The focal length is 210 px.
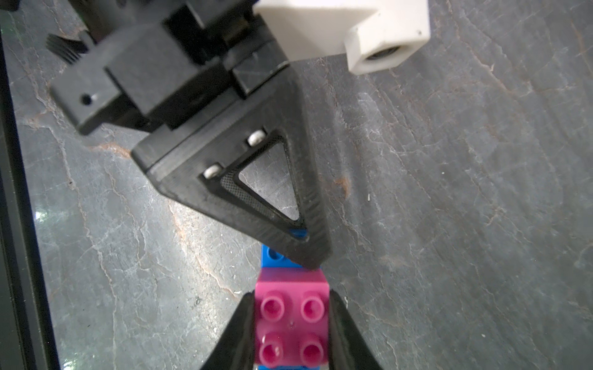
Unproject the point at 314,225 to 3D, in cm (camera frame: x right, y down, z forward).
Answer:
(1.1, 1.8, 9.7)

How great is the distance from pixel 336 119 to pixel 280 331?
0.161 m

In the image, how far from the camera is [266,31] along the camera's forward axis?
0.072 m

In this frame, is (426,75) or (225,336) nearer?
(225,336)

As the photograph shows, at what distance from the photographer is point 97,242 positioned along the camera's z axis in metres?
0.181

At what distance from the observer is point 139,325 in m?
0.177

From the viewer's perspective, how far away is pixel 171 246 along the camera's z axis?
0.595ft

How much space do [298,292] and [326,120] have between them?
0.476 feet

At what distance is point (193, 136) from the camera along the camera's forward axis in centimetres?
7.4

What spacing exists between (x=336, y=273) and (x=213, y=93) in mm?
165

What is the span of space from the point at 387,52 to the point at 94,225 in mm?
252

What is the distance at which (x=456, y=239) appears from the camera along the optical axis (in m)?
0.187

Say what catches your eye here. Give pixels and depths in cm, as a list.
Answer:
- pink brick (291, 323): 8.5 cm

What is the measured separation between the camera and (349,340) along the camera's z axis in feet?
0.216

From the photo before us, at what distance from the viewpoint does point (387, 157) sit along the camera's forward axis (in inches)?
7.47

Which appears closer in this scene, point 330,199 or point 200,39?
point 200,39

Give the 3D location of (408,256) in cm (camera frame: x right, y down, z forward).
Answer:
(10.5, 6.0, 18.5)
